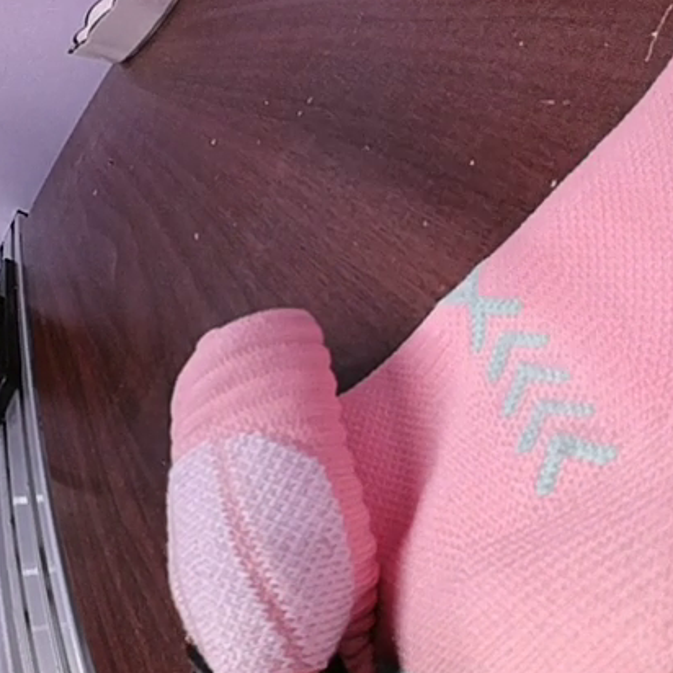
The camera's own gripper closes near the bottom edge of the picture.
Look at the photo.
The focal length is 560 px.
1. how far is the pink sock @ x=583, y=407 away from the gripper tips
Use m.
0.070
